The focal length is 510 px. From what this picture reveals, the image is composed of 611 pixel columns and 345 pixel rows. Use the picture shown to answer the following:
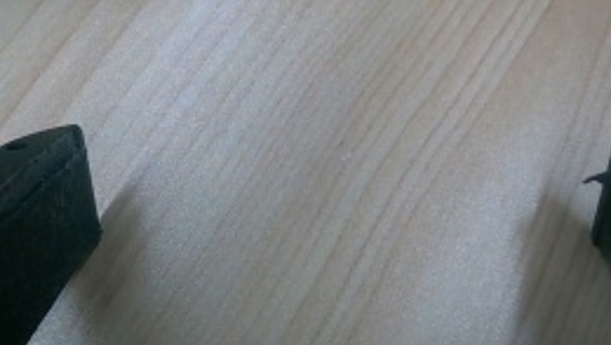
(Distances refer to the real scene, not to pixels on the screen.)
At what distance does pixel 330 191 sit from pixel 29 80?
6.8 cm

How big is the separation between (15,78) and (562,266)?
116mm

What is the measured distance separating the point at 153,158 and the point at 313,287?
4.0 cm

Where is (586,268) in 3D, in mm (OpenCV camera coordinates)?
(52, 18, 94)

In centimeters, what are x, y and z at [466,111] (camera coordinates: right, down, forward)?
(3.3, -1.3, 10.5)

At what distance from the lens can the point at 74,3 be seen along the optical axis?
11.5 centimetres

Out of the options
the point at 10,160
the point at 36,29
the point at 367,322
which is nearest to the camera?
the point at 10,160

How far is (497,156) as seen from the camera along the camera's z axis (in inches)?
3.99

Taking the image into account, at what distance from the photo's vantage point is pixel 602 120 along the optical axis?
0.342 ft

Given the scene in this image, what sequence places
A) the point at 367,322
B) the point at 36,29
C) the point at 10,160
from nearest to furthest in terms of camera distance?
the point at 10,160 < the point at 367,322 < the point at 36,29

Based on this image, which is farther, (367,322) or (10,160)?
(367,322)

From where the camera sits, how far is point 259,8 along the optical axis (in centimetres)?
11.4

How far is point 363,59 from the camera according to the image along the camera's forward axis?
0.358ft

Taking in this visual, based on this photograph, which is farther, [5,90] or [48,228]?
[5,90]

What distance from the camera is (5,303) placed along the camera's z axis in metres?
0.06

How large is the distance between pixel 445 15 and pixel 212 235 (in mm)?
70

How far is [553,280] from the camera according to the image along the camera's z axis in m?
0.09

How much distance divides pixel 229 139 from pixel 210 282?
0.03m

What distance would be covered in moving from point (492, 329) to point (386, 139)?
0.132 feet

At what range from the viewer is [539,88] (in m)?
0.11

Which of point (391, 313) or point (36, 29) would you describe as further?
point (36, 29)

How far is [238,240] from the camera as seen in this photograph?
0.10 m

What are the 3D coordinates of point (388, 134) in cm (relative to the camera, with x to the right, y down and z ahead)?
(1.7, -0.8, 10.3)
